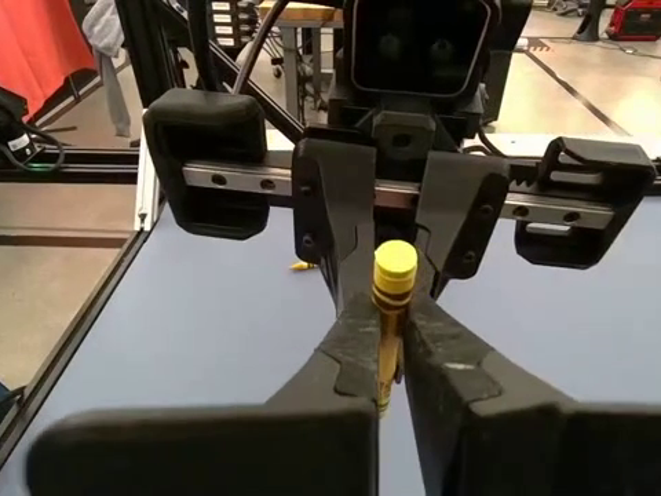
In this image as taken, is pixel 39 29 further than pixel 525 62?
No

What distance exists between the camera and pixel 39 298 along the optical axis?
161.0cm

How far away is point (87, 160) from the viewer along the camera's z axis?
2.147 feet

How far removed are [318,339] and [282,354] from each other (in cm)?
3.5

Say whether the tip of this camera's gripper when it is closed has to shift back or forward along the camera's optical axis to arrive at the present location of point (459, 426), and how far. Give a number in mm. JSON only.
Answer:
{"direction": "back", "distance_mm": 45}

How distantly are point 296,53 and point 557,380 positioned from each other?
1717 mm

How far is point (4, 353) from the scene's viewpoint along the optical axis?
4.621 ft

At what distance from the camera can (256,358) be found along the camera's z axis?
1.280 ft

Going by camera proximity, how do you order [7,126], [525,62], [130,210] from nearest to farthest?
[7,126]
[130,210]
[525,62]

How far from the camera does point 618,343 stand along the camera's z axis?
0.39m

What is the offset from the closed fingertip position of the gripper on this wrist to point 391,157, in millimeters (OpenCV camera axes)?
(9, -52, 57)

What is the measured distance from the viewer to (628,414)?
35 mm

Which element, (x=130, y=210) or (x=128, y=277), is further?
(x=130, y=210)

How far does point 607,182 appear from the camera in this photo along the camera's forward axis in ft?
0.55

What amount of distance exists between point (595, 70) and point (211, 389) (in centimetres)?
435.9

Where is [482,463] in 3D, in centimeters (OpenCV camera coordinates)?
(1.9, 2.7, 5.6)

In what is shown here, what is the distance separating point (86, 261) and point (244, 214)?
181.9 cm

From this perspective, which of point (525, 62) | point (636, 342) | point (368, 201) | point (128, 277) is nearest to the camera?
point (368, 201)

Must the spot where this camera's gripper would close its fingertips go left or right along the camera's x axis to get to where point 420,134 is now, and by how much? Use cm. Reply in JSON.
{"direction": "right", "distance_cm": 1.9}

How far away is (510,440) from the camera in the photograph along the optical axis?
0.161 ft

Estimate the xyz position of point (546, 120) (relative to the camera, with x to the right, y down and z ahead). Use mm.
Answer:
(1363, -806, 2792)

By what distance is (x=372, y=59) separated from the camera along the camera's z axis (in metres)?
0.16

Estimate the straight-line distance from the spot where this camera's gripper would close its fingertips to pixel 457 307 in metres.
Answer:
0.35

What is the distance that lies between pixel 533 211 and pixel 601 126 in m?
3.12

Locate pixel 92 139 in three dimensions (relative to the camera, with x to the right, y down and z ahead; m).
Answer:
(-1.404, -0.640, 2.691)

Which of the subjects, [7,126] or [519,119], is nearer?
[7,126]

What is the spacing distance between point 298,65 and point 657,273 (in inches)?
65.49
